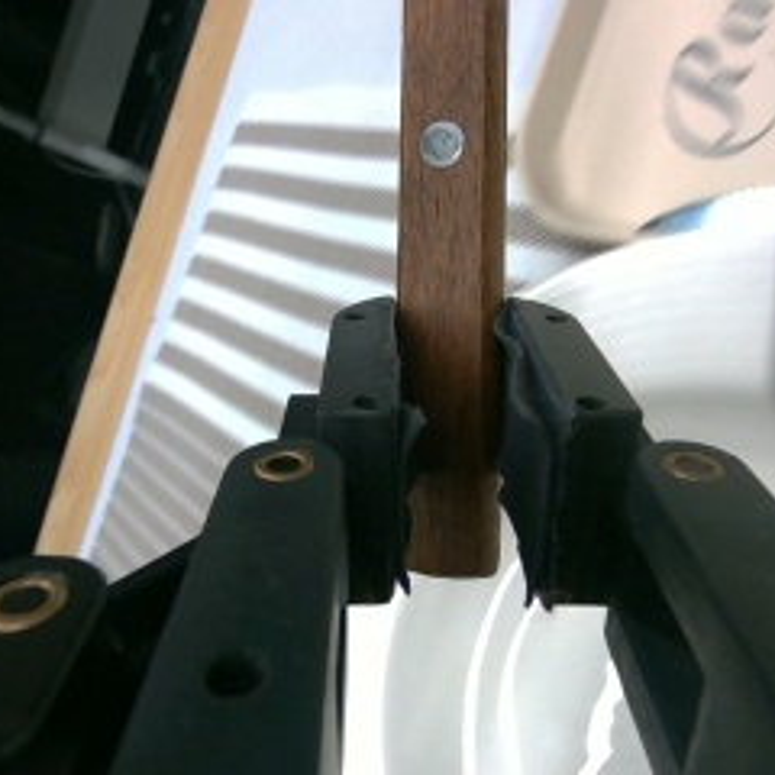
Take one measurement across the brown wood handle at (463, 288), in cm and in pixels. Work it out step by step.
True size ≈ 1.6 cm
Edge pixels: (397, 287), (501, 289)
Apparent size = sqrt((501 - 397)^2 + (289 - 287)^2) = 104 px
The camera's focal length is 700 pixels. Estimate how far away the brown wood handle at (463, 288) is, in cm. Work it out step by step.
Distance = focal length * true size / apparent size = 700 * 1.6 / 104 = 10.8 cm
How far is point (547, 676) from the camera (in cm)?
17.3
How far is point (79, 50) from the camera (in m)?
1.536
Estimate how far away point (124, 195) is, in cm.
165.3
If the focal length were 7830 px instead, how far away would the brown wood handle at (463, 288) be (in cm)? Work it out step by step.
Distance = focal length * true size / apparent size = 7830 * 1.6 / 104 = 120.5 cm
